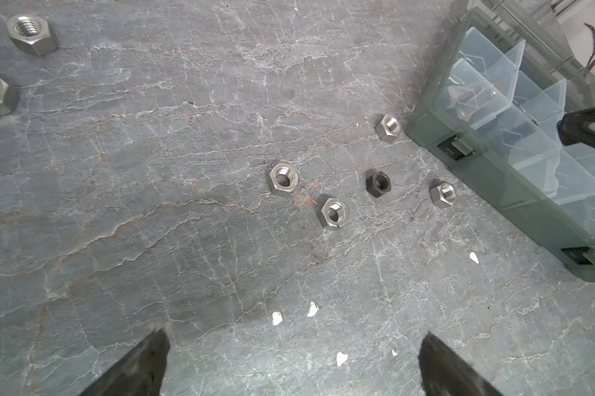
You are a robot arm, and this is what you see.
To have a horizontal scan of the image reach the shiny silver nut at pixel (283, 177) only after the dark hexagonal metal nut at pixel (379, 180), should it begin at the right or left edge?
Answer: right
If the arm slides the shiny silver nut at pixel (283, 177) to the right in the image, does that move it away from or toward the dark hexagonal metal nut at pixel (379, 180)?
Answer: toward
